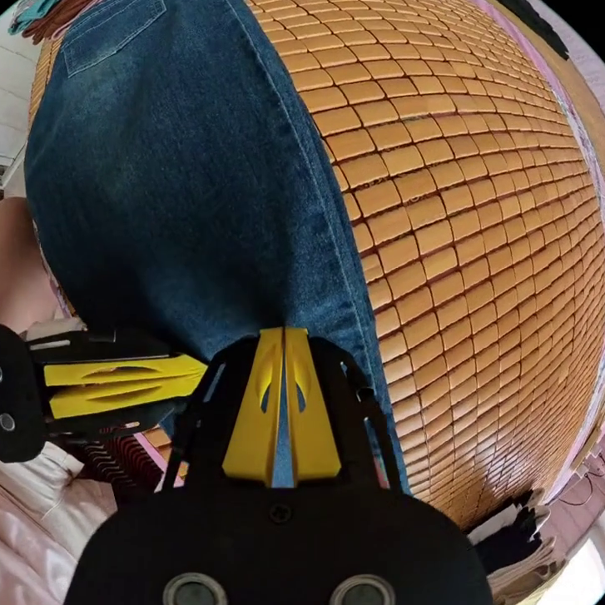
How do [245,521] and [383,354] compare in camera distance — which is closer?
[245,521]

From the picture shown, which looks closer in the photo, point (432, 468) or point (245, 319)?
point (245, 319)

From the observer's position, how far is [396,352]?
217 mm

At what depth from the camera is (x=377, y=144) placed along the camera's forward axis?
7.01 inches

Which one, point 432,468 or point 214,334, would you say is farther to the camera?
point 432,468

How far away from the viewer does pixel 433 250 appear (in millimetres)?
205

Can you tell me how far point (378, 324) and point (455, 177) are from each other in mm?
173

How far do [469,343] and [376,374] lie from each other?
0.12 metres

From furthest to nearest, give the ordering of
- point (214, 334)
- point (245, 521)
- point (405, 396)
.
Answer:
point (405, 396)
point (214, 334)
point (245, 521)

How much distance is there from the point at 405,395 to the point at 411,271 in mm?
129

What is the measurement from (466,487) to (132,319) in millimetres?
531

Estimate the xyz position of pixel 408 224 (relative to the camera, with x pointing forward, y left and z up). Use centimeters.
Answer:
(19.7, -9.6, 7.2)

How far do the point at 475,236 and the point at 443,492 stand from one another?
0.37 m

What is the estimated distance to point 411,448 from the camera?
0.776ft

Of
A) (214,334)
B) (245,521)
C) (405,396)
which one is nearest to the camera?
(245,521)

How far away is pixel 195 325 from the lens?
0.548ft

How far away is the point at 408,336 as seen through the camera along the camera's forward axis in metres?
0.22

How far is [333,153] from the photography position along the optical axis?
0.573 ft

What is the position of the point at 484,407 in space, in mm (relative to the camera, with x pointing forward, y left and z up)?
(240, -249, -131)

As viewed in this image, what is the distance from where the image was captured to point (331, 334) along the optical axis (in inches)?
7.47

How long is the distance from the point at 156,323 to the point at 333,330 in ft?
0.47

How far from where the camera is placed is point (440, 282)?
0.21 metres

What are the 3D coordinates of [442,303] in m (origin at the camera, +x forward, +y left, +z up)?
(0.216, -0.142, 0.002)
